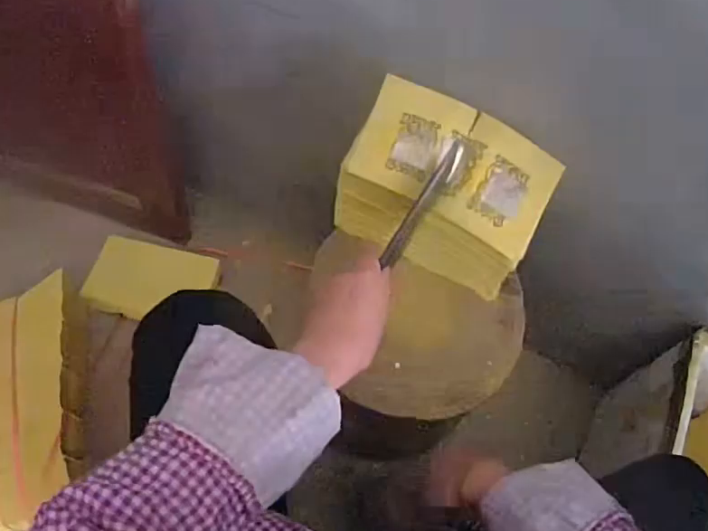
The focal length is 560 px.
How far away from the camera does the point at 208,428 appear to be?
0.34 meters

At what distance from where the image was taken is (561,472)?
43.5 centimetres

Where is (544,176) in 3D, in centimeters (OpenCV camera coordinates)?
(21.0, -10.0, 58.2)

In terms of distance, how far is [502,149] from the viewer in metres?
0.59

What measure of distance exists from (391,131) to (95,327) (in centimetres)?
63.3

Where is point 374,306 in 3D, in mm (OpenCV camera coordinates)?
(17, 34, 470)

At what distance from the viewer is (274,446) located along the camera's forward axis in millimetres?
353

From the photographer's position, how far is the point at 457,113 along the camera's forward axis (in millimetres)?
597

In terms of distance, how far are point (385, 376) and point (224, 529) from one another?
299 mm

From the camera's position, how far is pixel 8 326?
0.74 metres

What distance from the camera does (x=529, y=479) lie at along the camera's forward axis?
0.43 metres

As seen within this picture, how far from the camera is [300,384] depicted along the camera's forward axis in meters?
0.38

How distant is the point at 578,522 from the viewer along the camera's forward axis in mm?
384

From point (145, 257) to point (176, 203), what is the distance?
0.12 metres

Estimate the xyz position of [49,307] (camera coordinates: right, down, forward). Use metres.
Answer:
(-0.469, 0.056, 0.770)
